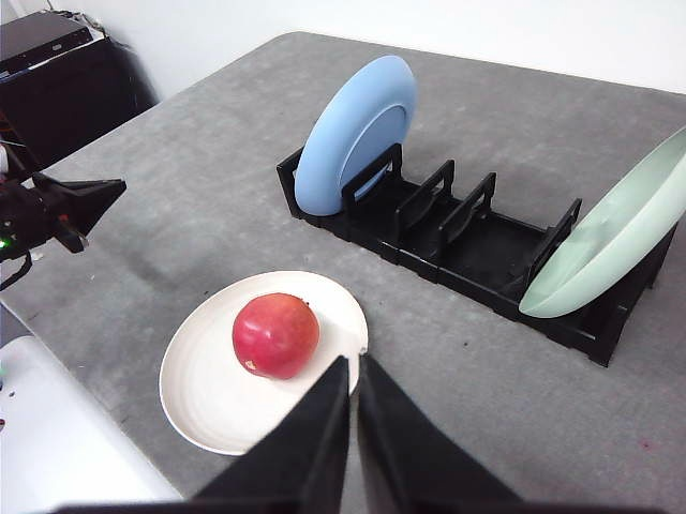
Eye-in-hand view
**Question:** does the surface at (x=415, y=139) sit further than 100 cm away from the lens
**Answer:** No

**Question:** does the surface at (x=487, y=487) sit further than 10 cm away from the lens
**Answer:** No

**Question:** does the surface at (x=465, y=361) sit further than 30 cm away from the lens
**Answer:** Yes

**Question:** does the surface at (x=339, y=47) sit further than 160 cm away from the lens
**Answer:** No

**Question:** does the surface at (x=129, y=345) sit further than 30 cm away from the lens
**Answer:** Yes

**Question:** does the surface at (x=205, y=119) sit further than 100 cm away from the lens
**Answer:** No

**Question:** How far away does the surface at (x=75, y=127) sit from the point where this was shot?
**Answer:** Around 162.5 cm

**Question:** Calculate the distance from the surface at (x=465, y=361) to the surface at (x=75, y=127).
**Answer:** Around 164.7 cm

